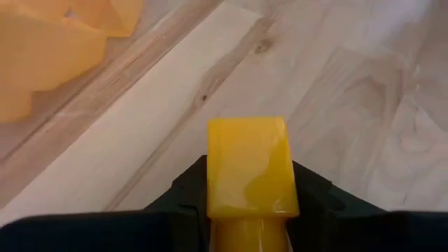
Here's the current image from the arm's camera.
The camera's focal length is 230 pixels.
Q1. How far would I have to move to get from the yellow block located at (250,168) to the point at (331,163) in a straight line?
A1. 5.3 centimeters.

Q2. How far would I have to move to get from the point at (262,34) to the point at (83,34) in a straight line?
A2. 11.0 centimeters.

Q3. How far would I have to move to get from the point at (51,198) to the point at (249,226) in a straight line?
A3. 9.6 centimeters.

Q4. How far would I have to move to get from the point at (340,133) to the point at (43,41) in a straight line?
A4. 15.9 centimeters.

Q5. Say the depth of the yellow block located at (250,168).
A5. 7.8 centimeters.

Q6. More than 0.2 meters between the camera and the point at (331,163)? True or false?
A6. False.

